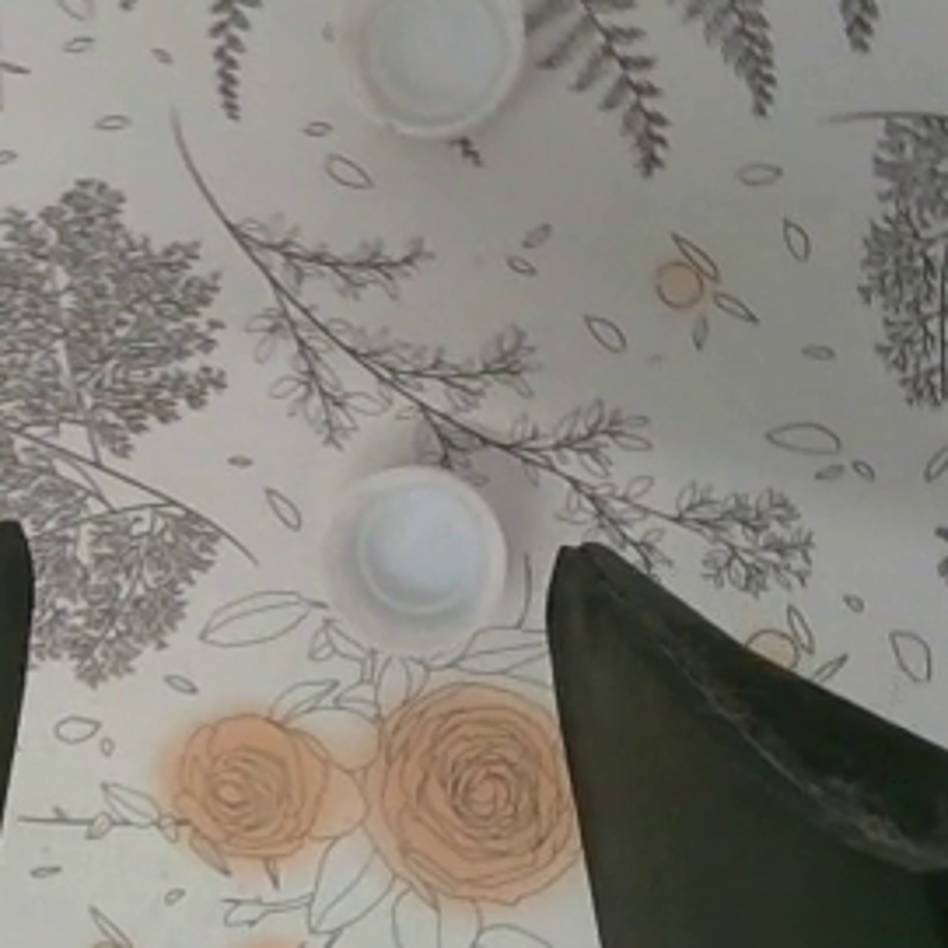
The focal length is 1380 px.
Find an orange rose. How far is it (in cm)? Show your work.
Position in the image: (474, 774)
Endpoints: (477, 687), (477, 900)
Span in the image = 900 - 687 = 213 px
Physical span: about 3.7 cm
Distance from the camera = focal length * physical span / span in the image = 1380 * 3.7 / 213 = 24.0 cm
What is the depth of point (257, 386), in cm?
24.2
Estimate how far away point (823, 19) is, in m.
0.22
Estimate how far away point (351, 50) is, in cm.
22.8
